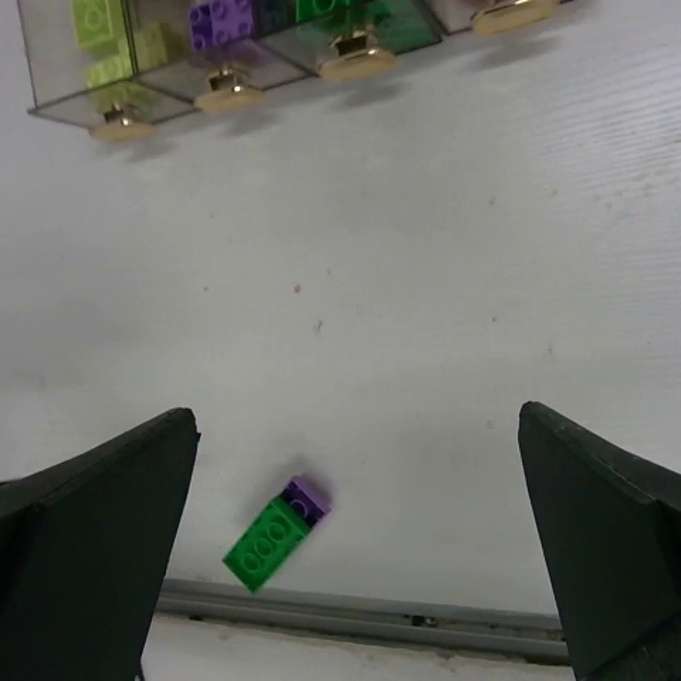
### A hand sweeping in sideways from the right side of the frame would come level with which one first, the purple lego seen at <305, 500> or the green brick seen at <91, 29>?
the purple lego

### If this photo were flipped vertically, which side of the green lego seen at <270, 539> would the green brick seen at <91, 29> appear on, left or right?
left

